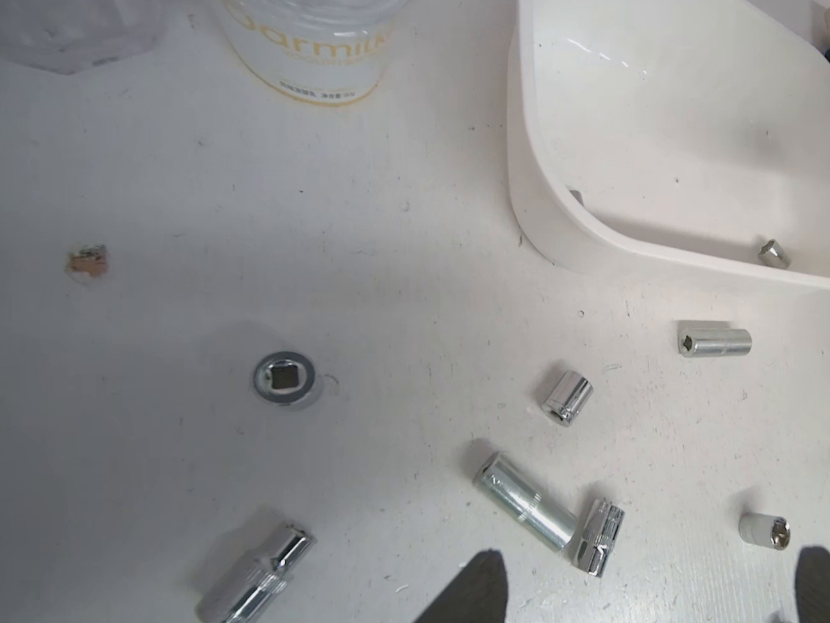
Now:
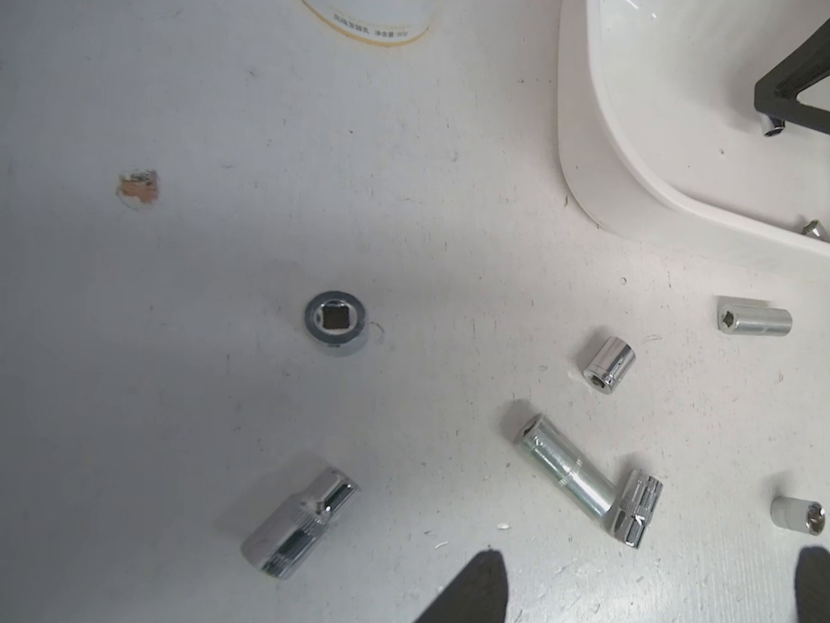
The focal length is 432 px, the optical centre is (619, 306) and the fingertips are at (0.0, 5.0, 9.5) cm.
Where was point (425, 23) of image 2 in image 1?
[373, 80]
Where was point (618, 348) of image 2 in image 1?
[574, 381]
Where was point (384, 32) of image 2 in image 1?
[331, 94]
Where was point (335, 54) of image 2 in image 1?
[284, 118]
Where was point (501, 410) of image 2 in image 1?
[459, 450]
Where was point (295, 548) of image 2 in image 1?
[251, 605]
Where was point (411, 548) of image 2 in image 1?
[371, 594]
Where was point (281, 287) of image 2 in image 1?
[232, 349]
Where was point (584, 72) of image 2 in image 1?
[521, 125]
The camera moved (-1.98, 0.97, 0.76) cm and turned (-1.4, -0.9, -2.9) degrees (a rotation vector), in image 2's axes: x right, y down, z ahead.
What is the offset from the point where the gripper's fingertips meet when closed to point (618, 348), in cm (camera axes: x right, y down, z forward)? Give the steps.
In image 1: (574, 381)
Lens distortion: small
Corrected for the turn = (574, 381) rotated by (1.4, 0.9, 2.9) degrees = (578, 368)
Parallax in x = 578 - 618 = -40 px
Pixels from centre = 578 - 619 = -41 px
Depth = (focal length · move right - pixels from centre · move ahead) / parallax = (432 · (-1.98) - (-41) · 0.76) / (-40) = (-855.36 - (-31.16)) / (-40) = -824.2 / (-40) = 20.6 cm
Right of the camera = (x - centre x) · depth / focal length = (618 - 619) · 20.6 / 432 = 0.0 cm
Down from the camera = (y - centre y) · depth / focal length = (348 - 306) · 20.6 / 432 = 2.0 cm
Offset = (right, down, depth) - fingertips = (0.0, 2.0, 20.6) - (0.0, 5.0, 9.5) = (0.0, -3.0, 11.1) cm
Is that point where the fingertips would close? no
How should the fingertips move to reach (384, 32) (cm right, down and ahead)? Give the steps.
In image 1: (331, 94)
Lens distortion: small, but non-square pixels can throw off triangulation
Estimated depth ≈ 17.8 cm
Right of the camera ≈ -9.7 cm
Down from the camera ≈ -10.6 cm
Offset = (right, down, depth) - fingertips = (-9.7, -10.6, 17.8) - (0.0, 5.0, 9.5) = (-9.7, -15.6, 8.3) cm
Is that point where the fingertips would close? no
